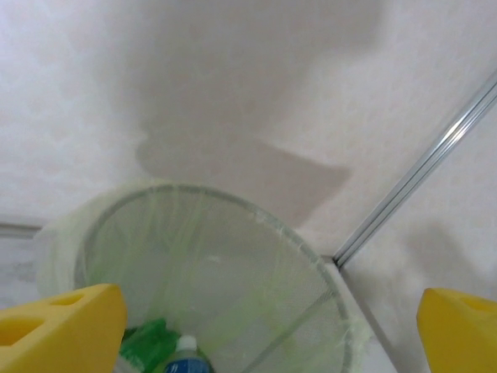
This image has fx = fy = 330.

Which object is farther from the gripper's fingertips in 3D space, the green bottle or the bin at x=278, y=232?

the green bottle

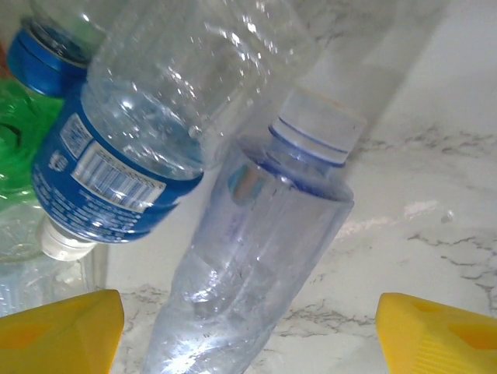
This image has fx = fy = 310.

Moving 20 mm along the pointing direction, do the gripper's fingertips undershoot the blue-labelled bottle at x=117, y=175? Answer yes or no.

yes

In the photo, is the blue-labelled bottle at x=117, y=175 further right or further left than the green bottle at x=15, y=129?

right

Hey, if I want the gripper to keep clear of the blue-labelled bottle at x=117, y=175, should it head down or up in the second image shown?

down

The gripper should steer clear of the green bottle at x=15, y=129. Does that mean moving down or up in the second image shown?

down

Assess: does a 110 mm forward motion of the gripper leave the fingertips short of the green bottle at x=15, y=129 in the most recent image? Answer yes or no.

no

